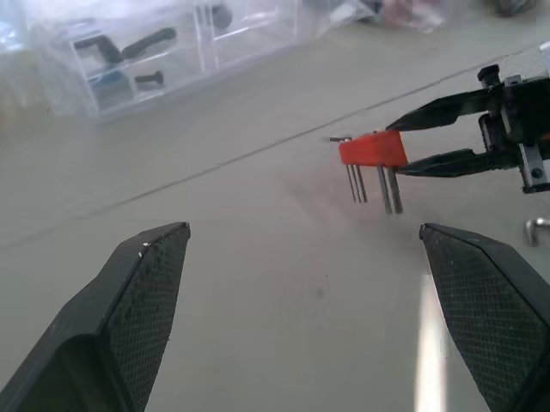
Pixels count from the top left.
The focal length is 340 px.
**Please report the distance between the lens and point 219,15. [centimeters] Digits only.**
40.6

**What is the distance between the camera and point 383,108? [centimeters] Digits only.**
36.1

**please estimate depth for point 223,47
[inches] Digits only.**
16.7

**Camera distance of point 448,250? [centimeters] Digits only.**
8.8

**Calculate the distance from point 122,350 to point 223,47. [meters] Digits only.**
0.430

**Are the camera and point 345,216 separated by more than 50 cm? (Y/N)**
N

